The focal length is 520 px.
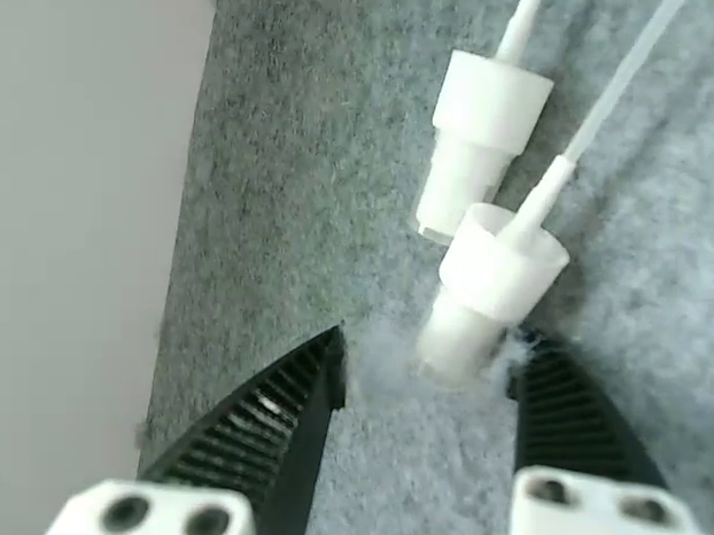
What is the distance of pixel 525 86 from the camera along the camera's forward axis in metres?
0.115

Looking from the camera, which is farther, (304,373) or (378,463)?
(378,463)

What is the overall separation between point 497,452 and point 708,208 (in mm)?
71

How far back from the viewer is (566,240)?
117mm

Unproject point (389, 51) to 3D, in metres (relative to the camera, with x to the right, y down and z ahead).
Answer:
(0.010, -0.068, 0.163)

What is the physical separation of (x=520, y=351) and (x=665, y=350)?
0.029 m

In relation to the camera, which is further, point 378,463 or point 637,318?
point 378,463

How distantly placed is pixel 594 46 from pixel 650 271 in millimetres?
51

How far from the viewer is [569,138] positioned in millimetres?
117

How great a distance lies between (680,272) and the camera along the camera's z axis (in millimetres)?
99

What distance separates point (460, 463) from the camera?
13.4 centimetres

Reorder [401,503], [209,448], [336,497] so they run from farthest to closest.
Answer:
[336,497], [401,503], [209,448]

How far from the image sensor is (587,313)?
11.3 cm

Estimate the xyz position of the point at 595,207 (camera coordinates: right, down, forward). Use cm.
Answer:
(5.2, -1.3, 11.2)

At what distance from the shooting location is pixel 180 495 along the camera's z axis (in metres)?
0.077

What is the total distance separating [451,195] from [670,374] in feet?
0.200

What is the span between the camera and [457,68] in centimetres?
12.1

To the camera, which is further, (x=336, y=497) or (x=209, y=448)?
(x=336, y=497)

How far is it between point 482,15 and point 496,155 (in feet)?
0.140

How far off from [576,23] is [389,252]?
77 mm

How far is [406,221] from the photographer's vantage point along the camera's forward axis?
0.154m

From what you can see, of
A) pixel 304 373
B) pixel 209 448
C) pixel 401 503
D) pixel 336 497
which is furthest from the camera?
pixel 336 497

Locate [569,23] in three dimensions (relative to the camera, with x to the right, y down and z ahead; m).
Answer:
(0.049, -0.056, 0.118)
